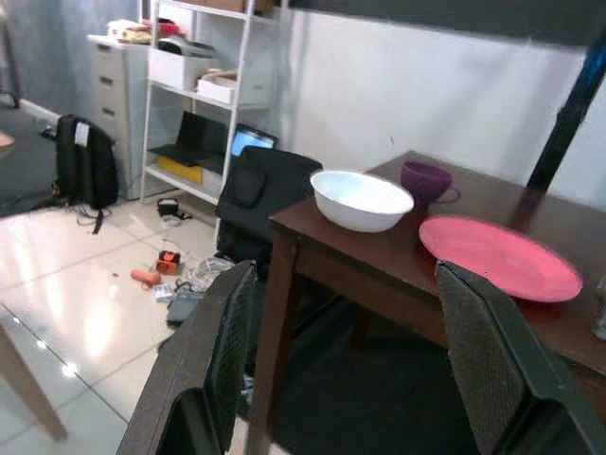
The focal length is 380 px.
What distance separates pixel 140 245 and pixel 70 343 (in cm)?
50.9

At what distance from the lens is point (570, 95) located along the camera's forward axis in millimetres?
914

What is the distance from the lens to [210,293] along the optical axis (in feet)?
0.307

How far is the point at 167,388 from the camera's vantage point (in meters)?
0.067

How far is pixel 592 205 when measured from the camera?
1.110 m

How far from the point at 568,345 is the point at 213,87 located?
1.353 meters

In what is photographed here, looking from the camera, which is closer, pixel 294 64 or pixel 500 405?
pixel 500 405

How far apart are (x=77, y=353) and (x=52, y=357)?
5.5cm

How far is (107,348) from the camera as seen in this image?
3.435ft

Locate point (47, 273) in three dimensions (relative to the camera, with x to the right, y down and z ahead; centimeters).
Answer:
(-85.0, 17.1, 126.9)

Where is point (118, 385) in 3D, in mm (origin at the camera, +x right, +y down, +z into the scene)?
(-462, 408, 956)

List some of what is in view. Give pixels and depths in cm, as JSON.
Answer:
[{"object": "bowl", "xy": [360, 199], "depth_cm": 61.0}]

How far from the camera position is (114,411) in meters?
0.896

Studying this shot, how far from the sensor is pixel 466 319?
0.294ft

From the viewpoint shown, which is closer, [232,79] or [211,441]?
[211,441]

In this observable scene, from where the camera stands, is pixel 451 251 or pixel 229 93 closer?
pixel 451 251

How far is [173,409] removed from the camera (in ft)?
0.207
